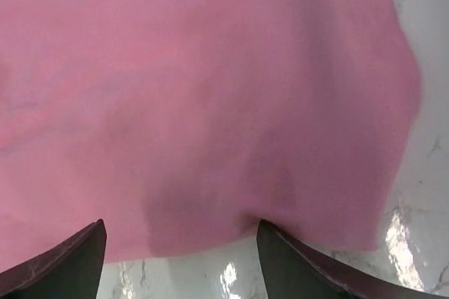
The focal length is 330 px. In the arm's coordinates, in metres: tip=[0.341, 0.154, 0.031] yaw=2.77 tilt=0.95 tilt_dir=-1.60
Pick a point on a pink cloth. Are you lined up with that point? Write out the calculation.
Pink cloth: at (179, 112)
Spot straight below the gripper: (197, 226)
Gap right in the picture ≈ -0.008 m
Gap up in the picture ≈ 0.057 m
Picture right, in the arm's axes = (cos(yaw), sin(yaw)) = (cos(2.77), sin(2.77)) = (-0.932, 0.363)
Picture up, in the arm's axes = (-sin(yaw), cos(yaw)) = (-0.363, -0.932)
Move = gap right · picture right + gap up · picture up = -0.008 · (-0.932, 0.363) + 0.057 · (-0.363, -0.932) = (-0.013, -0.056) m
Goal = tip + move = (0.341, 0.154) + (-0.013, -0.056) = (0.328, 0.098) m
Distance to move = √((-0.013)² + (-0.056)²) = 0.057 m
Lined up (within 0.02 m)? 0.057 ≥ 0.02, so no
